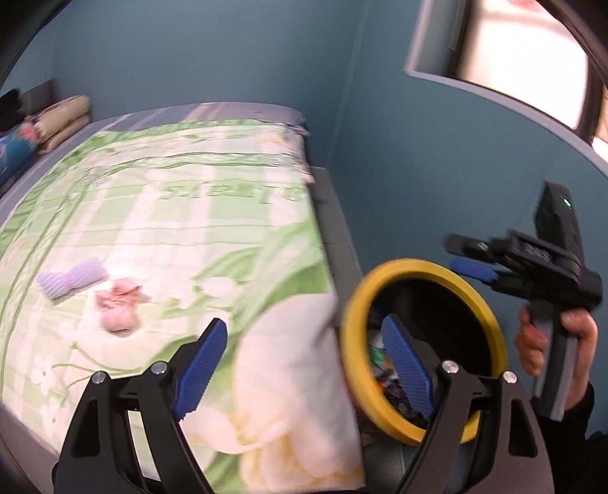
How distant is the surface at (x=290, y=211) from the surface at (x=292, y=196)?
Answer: 61 mm.
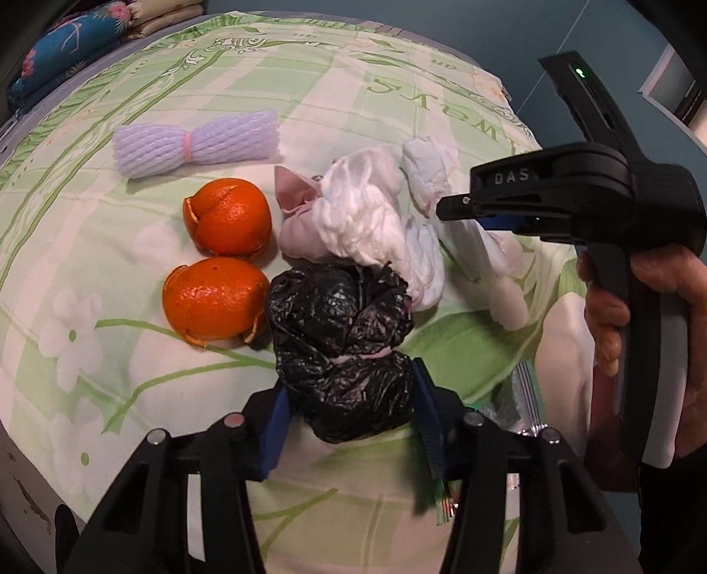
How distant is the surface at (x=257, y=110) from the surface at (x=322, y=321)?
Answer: 281 mm.
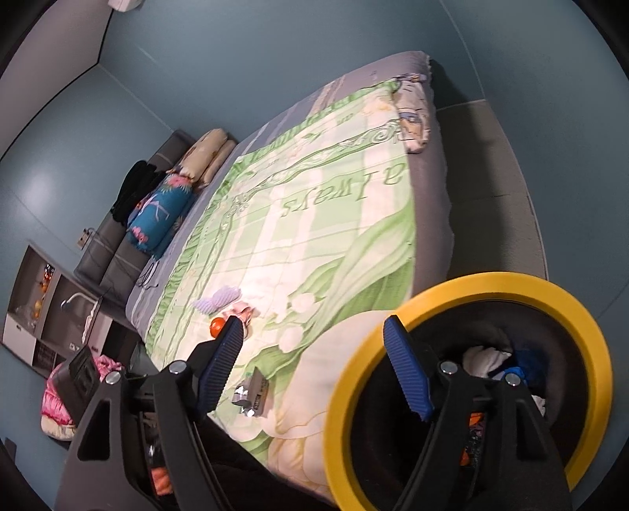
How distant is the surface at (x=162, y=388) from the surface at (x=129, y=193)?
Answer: 1977 mm.
